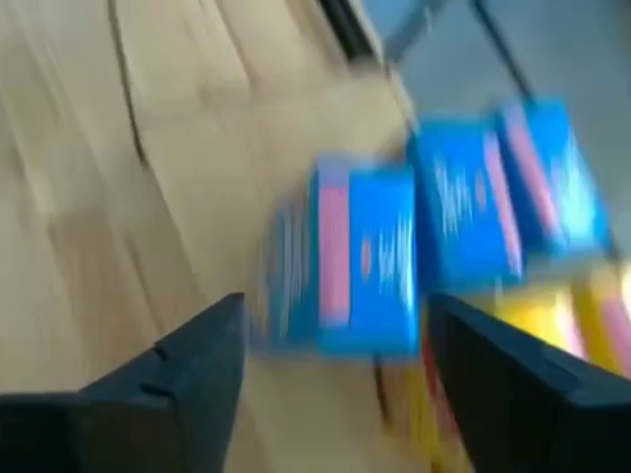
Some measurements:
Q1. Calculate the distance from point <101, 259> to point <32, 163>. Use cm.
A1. 8 centimeters

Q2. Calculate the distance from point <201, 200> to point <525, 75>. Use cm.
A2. 185 centimeters

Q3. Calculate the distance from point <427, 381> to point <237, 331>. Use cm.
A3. 16 centimeters

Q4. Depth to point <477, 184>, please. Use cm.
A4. 18 centimeters

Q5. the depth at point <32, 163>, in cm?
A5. 29 centimeters

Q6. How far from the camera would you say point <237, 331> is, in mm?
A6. 86 millimeters

